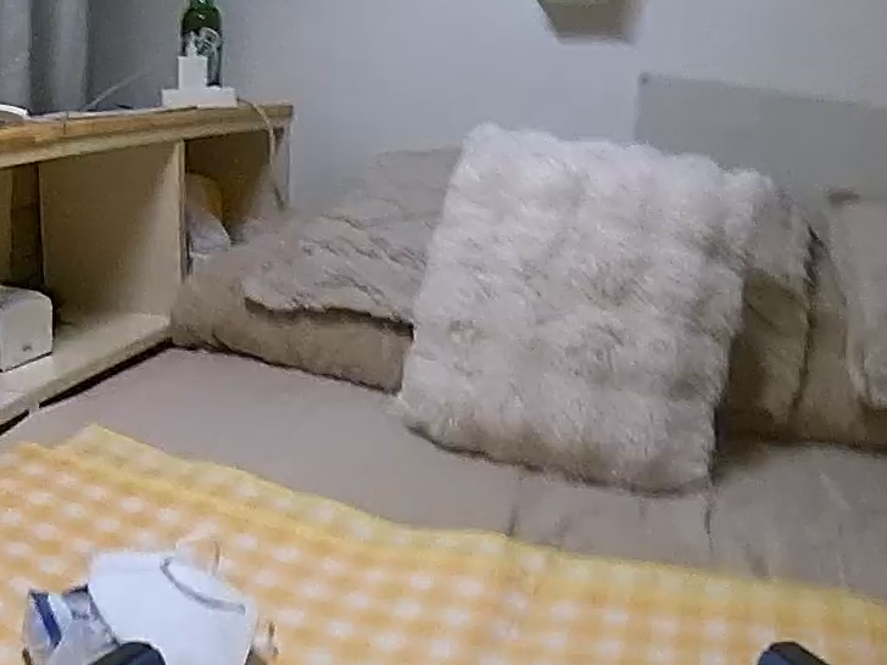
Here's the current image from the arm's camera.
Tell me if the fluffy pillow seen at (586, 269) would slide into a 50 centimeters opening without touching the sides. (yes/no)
Yes

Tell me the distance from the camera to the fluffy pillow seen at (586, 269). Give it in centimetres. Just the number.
91.8

